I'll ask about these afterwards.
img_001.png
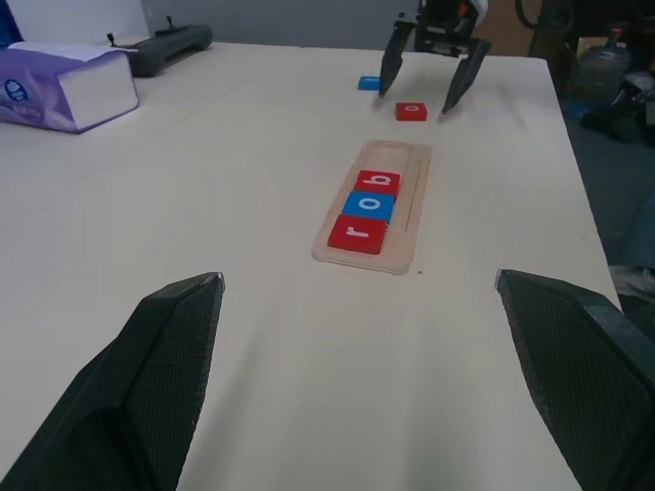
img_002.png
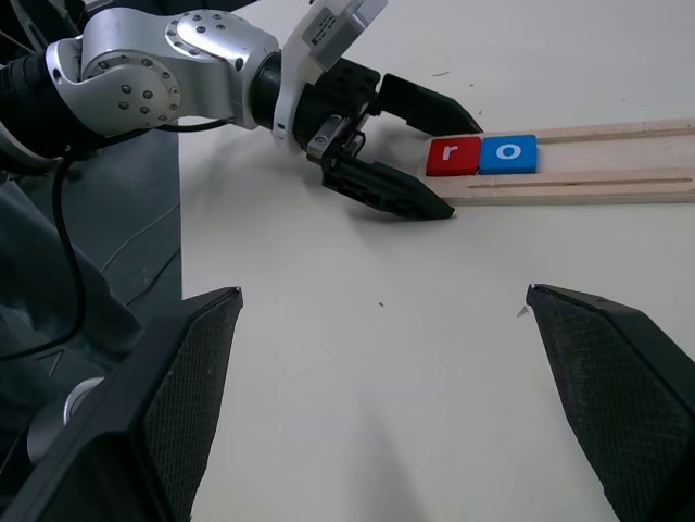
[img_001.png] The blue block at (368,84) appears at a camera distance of 51 cm.
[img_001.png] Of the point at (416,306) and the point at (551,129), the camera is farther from the point at (551,129).
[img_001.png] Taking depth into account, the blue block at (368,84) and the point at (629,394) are 51 cm apart.
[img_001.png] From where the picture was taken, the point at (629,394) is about 6 cm away.
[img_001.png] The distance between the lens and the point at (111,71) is 44 cm.
